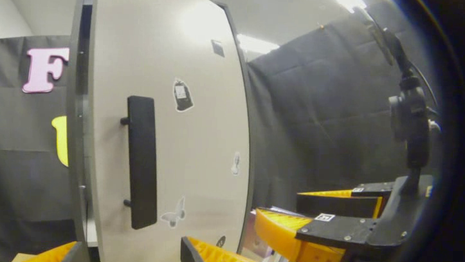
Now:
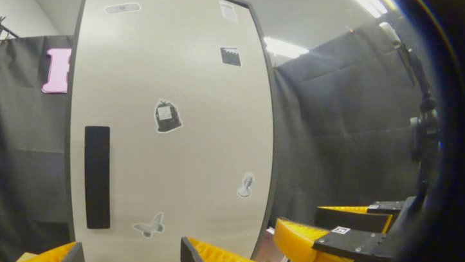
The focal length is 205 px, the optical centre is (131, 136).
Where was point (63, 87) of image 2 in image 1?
[44, 87]
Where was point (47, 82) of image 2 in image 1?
[27, 82]
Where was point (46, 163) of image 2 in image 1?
[31, 162]
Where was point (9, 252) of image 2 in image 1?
[0, 254]
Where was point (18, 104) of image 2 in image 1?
[0, 104]
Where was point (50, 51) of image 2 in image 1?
[30, 52]
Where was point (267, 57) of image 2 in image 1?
[240, 53]
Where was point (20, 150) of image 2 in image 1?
[5, 150]
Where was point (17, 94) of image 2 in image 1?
out of view
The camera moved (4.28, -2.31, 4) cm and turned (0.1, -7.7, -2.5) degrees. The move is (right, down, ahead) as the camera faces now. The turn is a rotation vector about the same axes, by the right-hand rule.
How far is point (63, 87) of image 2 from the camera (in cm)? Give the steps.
In image 1: (44, 87)
Lens distortion: too large to triangulate
Depth ≈ 102.4 cm
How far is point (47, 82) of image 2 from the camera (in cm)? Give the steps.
In image 1: (27, 82)
Lens distortion: too large to triangulate
Depth ≈ 101.9 cm
